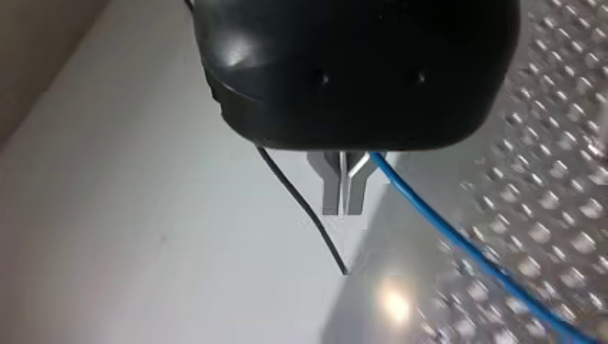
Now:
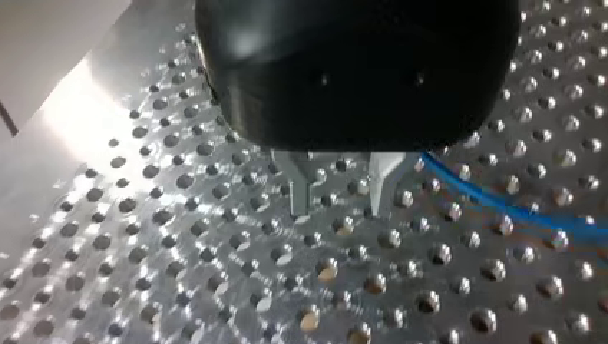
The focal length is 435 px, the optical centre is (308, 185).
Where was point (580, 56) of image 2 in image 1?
out of view
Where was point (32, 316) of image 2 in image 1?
out of view
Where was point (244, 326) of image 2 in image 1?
out of view
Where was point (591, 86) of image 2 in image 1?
out of view
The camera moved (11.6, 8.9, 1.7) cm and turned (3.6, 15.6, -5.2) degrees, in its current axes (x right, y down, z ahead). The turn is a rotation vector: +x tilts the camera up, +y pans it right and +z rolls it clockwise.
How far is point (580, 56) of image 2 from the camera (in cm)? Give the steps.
In image 1: out of view, so can't triangulate
Depth by eye ≈ 21.9 cm
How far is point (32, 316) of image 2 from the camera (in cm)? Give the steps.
In image 1: out of view, so can't triangulate
Depth by eye ≈ 18.3 cm
